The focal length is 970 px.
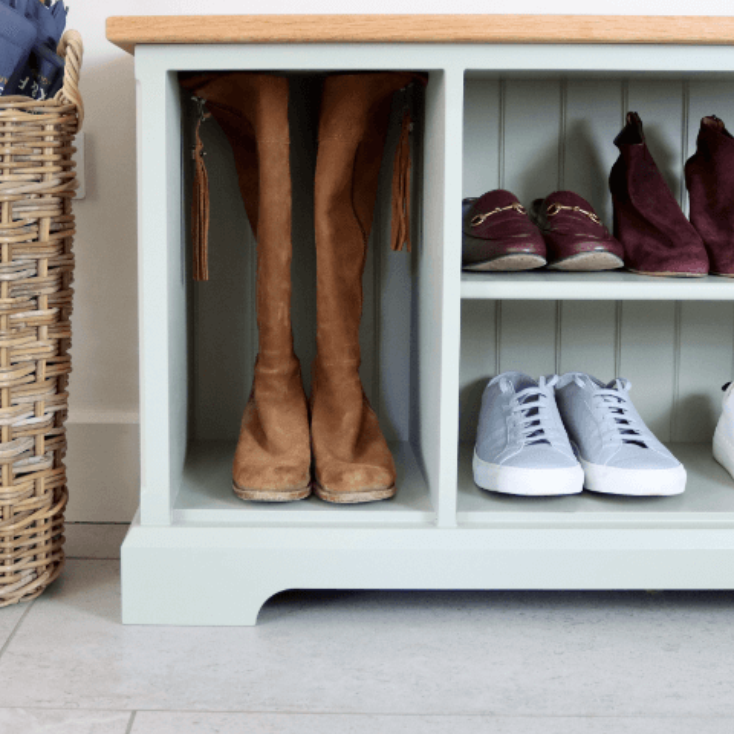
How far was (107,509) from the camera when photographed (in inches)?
55.7

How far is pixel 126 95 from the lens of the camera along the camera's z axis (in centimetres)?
136

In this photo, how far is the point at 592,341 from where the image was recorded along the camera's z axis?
1.42 m

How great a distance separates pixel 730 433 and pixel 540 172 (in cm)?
44

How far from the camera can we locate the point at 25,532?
3.54 feet

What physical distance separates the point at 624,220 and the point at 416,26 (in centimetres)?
42

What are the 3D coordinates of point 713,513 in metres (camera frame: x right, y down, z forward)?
(0.39, 0.16, 1.11)

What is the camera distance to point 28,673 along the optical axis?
0.95 metres

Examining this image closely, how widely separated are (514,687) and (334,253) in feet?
1.70

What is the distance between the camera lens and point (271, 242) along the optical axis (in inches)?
44.7

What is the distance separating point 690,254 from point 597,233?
0.11 m

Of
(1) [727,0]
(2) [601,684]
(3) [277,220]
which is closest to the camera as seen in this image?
(2) [601,684]

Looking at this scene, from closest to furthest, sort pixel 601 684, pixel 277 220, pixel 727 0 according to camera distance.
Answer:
1. pixel 601 684
2. pixel 277 220
3. pixel 727 0

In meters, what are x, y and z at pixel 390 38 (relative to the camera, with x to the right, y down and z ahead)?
(0.02, -0.34, 0.99)

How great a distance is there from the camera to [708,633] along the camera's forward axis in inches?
41.8

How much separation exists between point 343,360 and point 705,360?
0.58 m

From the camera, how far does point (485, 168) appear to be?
54.5 inches

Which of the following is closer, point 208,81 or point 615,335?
point 208,81

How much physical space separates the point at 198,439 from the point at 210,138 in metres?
0.43

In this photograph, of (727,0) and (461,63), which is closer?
(461,63)

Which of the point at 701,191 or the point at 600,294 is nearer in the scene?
the point at 600,294

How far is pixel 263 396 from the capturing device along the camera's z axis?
119 cm

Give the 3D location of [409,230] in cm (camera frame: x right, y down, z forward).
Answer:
(5, -17, 121)
